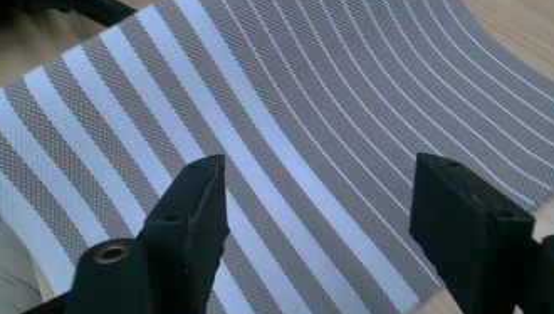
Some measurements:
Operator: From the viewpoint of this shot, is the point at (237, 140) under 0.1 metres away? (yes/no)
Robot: No
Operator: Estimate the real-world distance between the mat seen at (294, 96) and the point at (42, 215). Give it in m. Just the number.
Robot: 0.160
